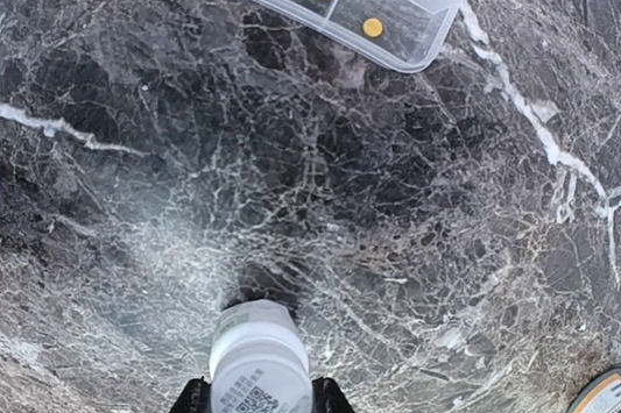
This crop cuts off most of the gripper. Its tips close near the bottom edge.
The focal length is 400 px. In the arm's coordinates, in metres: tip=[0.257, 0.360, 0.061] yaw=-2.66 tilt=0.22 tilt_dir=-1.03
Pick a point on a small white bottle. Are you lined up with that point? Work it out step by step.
Small white bottle: at (261, 387)
Spot straight below the gripper: (260, 396)
Offset right in the picture ≈ 0.000 m
Offset up in the picture ≈ 0.008 m
Picture right, in the arm's axes = (cos(yaw), sin(yaw)) = (cos(-2.66), sin(-2.66)) = (-0.886, -0.463)
Picture up, in the arm's axes = (-sin(yaw), cos(yaw)) = (0.463, -0.886)
Move = offset right · picture right + offset up · picture up = 0.000 · (-0.886, -0.463) + 0.008 · (0.463, -0.886) = (0.004, -0.007) m
Goal = tip + move = (0.257, 0.360) + (0.004, -0.007) = (0.261, 0.353) m
Distance to move = √(0.004² + (-0.007)²) = 0.008 m
Lined up (within 0.02 m)? 0.008 < 0.02, so yes
